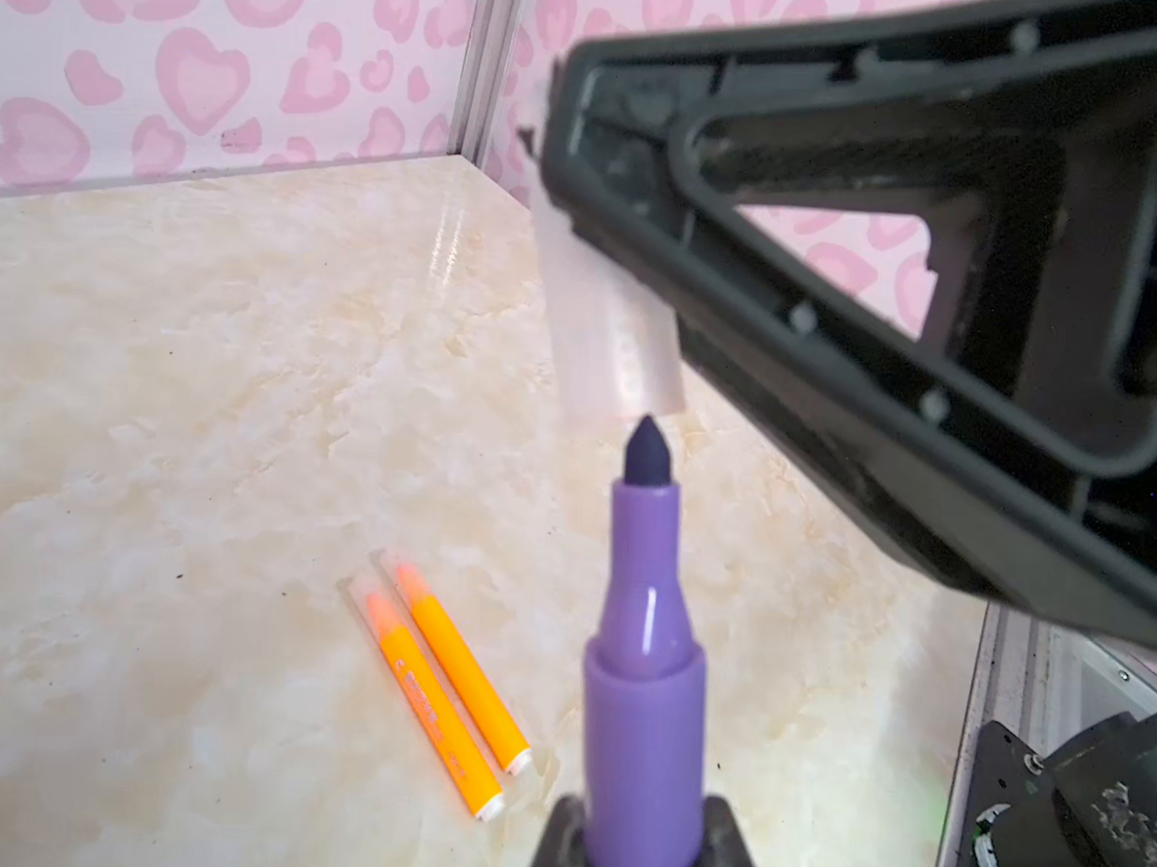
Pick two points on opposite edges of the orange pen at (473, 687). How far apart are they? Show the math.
True span: about 13.6 cm
Edges: (390, 549), (523, 769)
Span in the image = sqrt((523 - 390)^2 + (769 - 549)^2) = 257 px
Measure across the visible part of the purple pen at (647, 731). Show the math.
True span: about 1.3 cm
Edges: (585, 731), (704, 731)
Span in the image = 704 - 585 = 119 px
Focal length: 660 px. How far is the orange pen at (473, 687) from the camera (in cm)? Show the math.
Depth = focal length * true span / span in the image = 660 * 13.6 / 257 = 34.9 cm
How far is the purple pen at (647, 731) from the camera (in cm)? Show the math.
Depth = focal length * true span / span in the image = 660 * 1.3 / 119 = 7.2 cm
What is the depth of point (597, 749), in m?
0.073
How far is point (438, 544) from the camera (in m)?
0.395
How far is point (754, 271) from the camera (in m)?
0.071
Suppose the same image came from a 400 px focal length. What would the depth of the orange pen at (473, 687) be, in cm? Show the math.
Depth = focal length * true span / span in the image = 400 * 13.6 / 257 = 21.2 cm
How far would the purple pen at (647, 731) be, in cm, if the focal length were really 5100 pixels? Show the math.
Depth = focal length * true span / span in the image = 5100 * 1.3 / 119 = 55.7 cm
